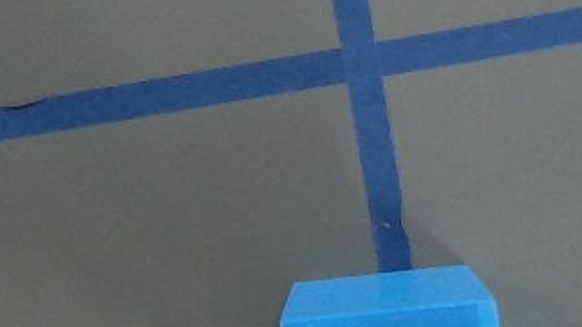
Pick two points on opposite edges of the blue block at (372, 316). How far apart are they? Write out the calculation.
Physical size ≈ 4.9 cm
Edge pixels: (281, 325), (497, 306)
Size in the image = √((497 - 281)² + (325 - 306)²) = 217 px
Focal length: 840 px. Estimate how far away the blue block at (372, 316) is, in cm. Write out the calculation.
Distance = focal length × physical size / size in the image = 840 × 4.9 / 217 = 19.0 cm
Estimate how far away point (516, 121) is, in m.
0.240
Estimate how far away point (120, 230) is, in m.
0.238
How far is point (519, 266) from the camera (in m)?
0.240
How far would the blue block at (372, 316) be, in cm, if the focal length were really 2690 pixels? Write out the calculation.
Distance = focal length × physical size / size in the image = 2690 × 4.9 / 217 = 60.7 cm
